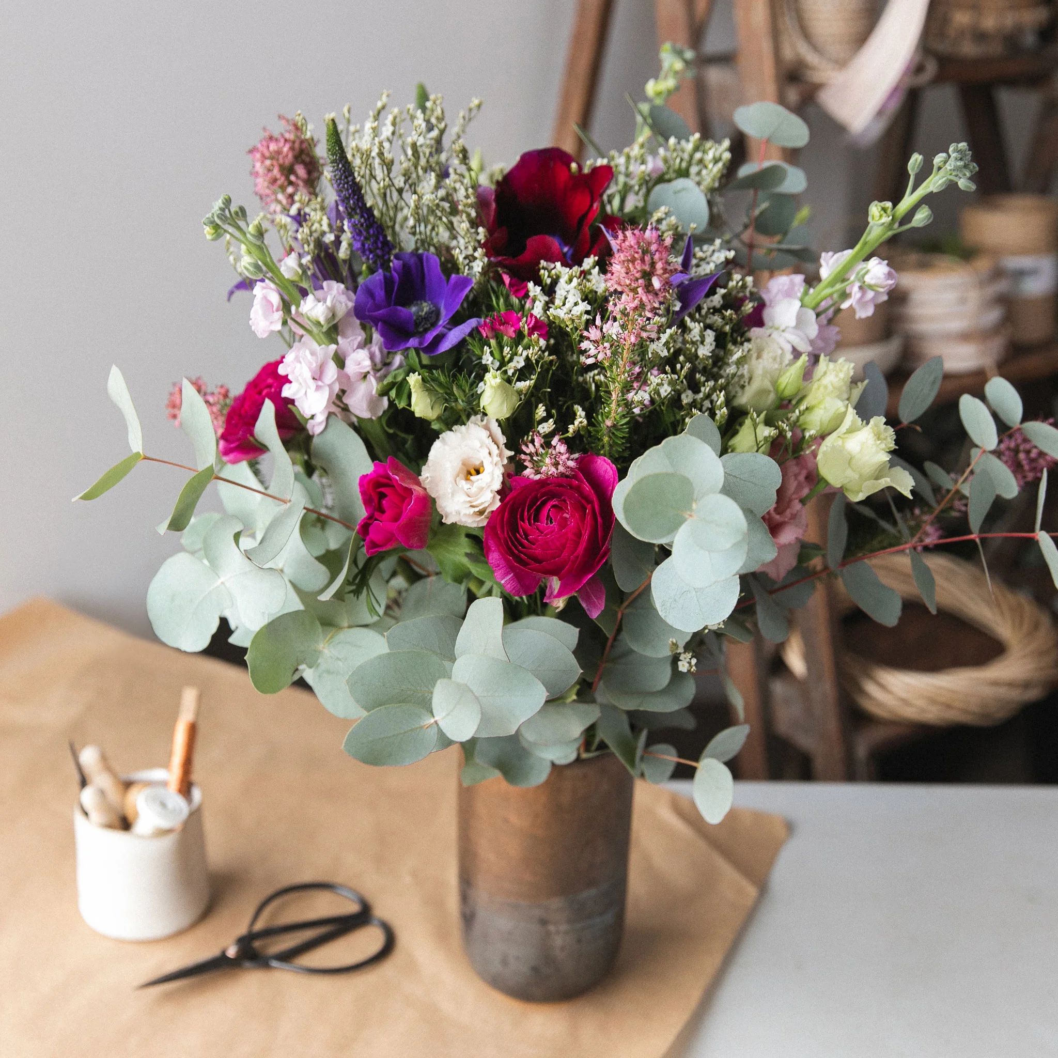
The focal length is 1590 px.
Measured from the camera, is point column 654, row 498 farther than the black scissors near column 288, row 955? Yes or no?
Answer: no
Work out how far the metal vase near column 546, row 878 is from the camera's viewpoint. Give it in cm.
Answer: 99.3 cm
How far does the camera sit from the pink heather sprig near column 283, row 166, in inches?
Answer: 34.9 in
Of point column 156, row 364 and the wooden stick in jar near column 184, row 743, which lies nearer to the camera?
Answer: the wooden stick in jar near column 184, row 743
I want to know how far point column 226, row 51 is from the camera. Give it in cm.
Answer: 133.8 cm
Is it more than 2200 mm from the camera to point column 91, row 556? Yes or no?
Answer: no
